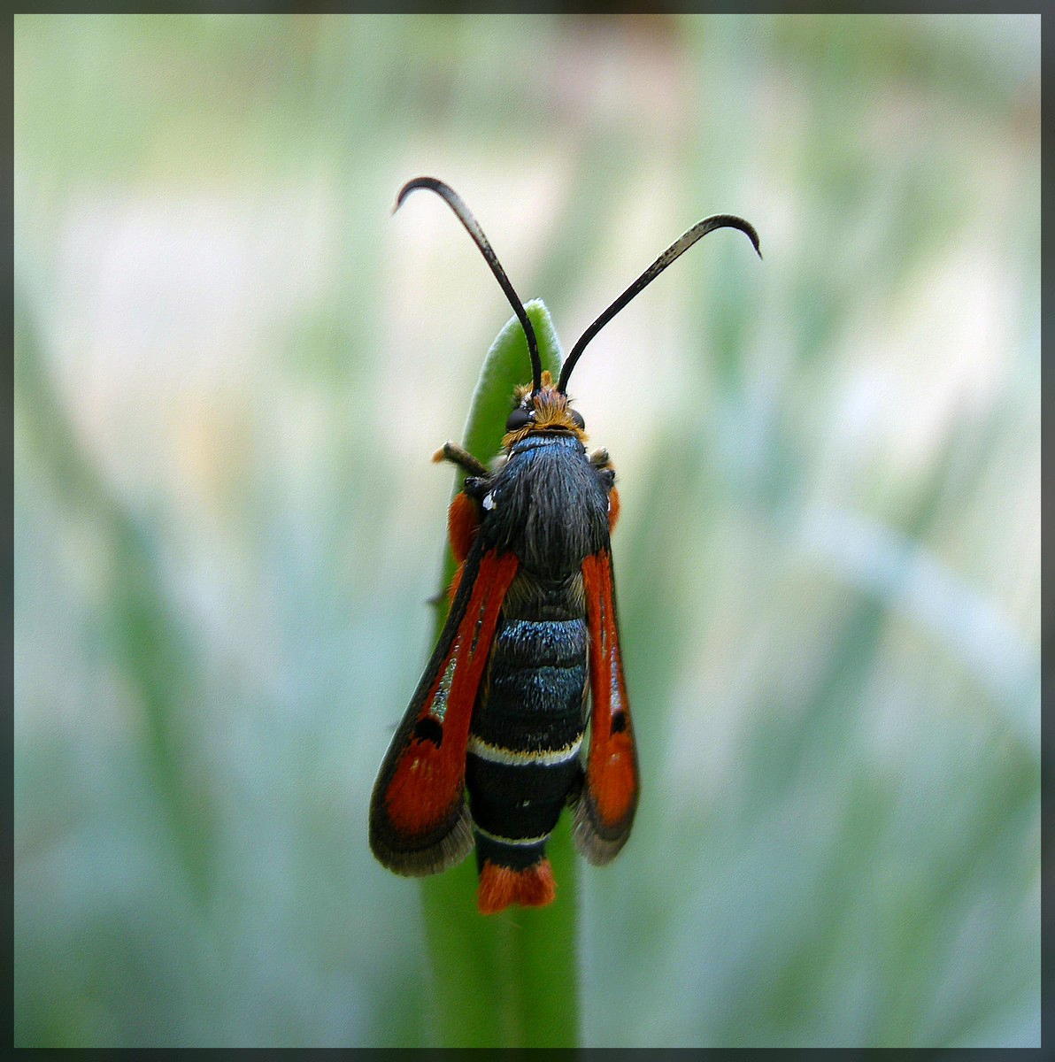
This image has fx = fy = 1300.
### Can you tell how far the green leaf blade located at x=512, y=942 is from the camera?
~0.030 meters

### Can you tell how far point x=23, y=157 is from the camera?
~0.045 meters

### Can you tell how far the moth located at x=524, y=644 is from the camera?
~0.034 meters

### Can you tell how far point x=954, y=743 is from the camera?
~0.047 meters

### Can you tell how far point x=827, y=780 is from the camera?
~0.046 meters

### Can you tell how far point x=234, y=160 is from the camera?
~0.051 meters

